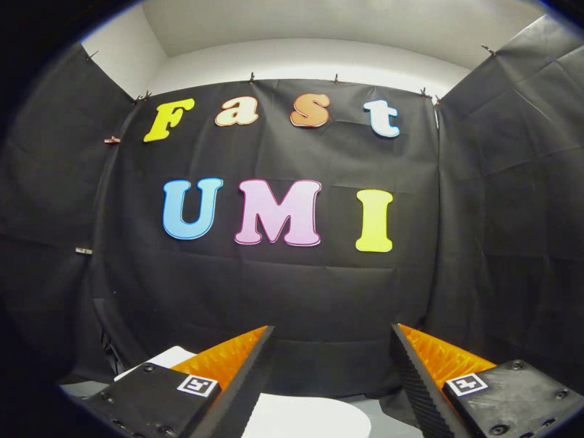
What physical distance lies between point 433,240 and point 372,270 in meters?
0.361

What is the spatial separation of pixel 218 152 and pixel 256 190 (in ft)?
1.136

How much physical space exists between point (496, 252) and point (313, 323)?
0.838 m

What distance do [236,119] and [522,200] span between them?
4.778ft

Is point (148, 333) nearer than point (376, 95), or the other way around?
point (148, 333)

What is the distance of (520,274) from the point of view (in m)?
0.511

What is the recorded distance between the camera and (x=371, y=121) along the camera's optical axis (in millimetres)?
1199

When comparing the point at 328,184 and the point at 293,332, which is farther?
the point at 328,184

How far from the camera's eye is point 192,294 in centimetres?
98.2

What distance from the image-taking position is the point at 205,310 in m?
0.969

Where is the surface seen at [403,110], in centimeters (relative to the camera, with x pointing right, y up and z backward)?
(65.6, 80.3, -122.8)

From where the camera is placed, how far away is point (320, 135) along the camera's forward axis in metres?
1.172

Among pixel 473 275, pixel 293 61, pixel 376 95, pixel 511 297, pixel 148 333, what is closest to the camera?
pixel 511 297

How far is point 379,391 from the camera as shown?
34.65 inches

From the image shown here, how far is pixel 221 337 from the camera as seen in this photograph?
944mm

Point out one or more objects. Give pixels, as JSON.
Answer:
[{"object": "closed white lid", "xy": [302, 425]}]

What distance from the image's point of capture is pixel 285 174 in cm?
109.4

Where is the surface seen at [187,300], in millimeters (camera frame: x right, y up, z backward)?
(-506, -415, -979)
